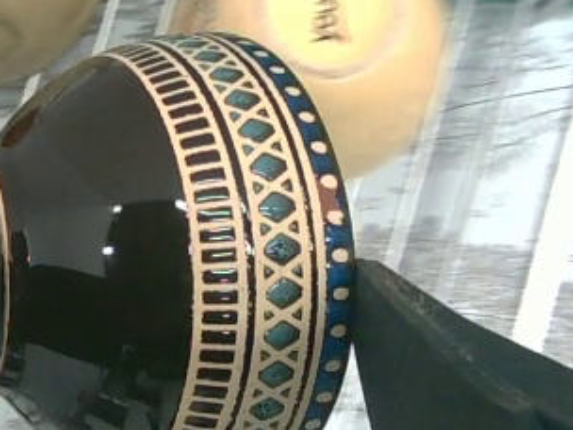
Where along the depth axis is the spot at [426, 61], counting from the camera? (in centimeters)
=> 26.1 cm
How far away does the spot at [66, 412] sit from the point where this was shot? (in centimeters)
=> 14.4 cm
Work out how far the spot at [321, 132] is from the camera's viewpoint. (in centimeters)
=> 14.7 cm
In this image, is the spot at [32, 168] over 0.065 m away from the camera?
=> Yes
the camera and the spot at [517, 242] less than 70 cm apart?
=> Yes
